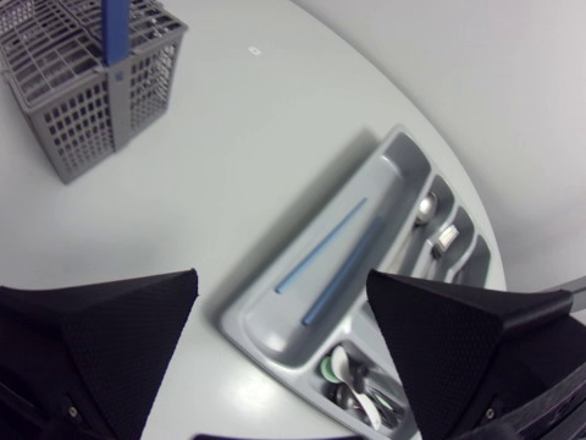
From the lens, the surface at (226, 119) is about 31 centimeters away.
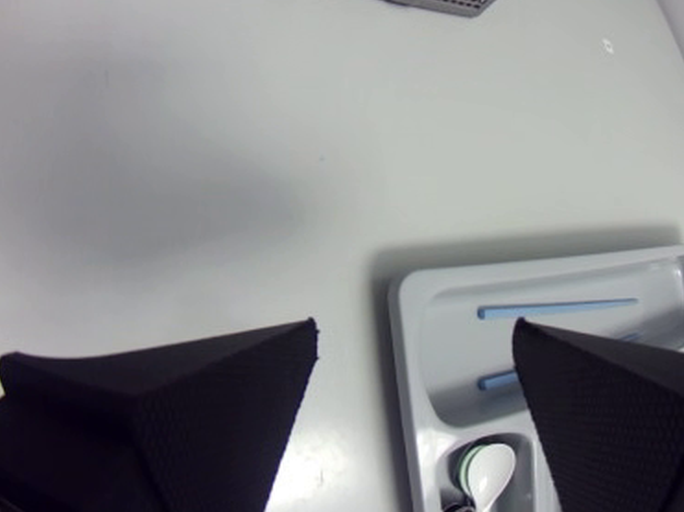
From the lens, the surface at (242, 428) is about 8 centimeters away.
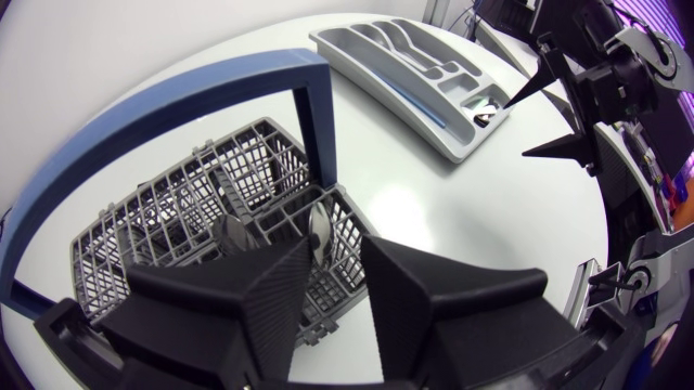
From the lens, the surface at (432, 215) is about 28 centimeters away.
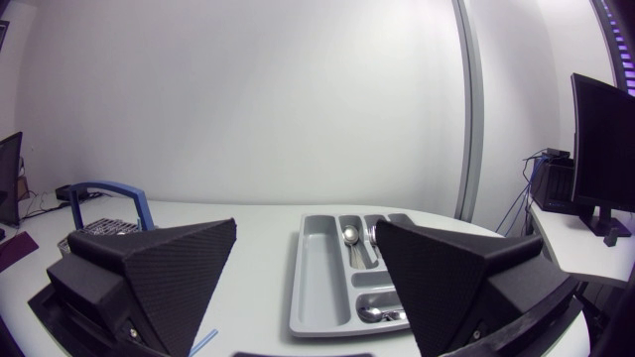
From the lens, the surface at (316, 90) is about 76 centimeters away.
